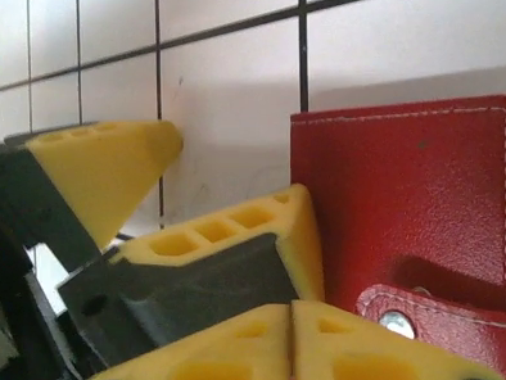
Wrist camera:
What lateral offset do the fingertips have to make up to be aligned with the wallet in cm? Digits only. Positive means right.
+3.2
How far to go forward till I'm level with the wallet in cm? Digits only.
4.2
